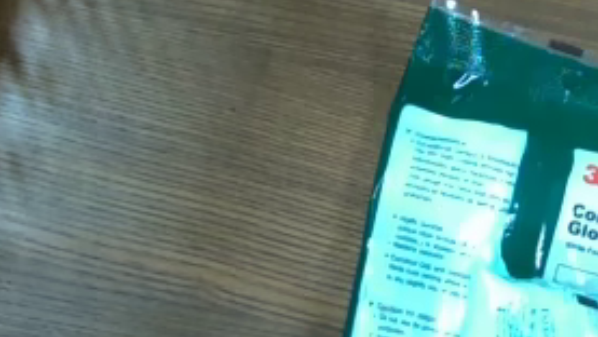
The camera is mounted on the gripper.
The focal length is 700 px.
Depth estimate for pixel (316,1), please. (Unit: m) 0.296 m
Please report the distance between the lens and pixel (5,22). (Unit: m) 0.290 m
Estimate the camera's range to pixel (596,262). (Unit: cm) 26.9 cm
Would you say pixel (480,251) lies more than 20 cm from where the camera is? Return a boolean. True
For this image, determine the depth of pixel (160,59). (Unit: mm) 291 mm
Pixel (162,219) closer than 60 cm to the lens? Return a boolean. True
